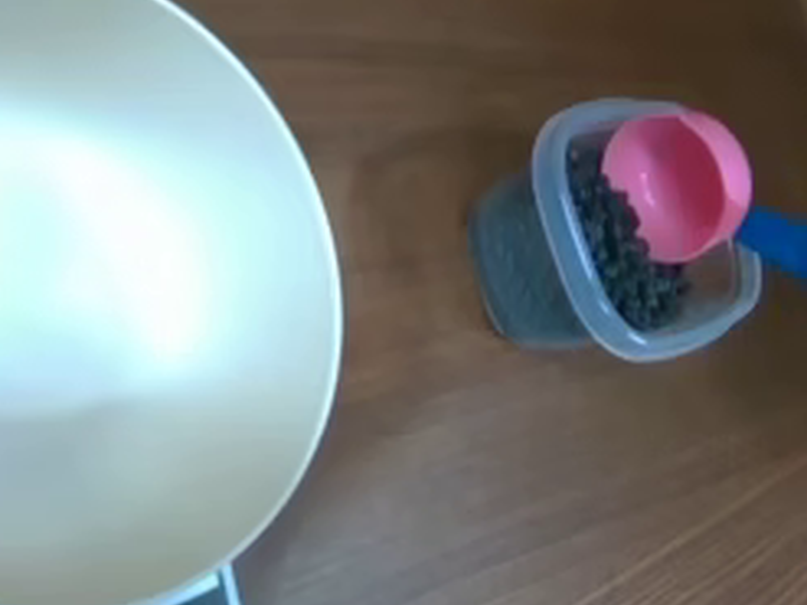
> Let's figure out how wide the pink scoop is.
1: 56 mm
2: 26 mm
1
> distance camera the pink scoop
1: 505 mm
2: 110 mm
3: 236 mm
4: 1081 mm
1
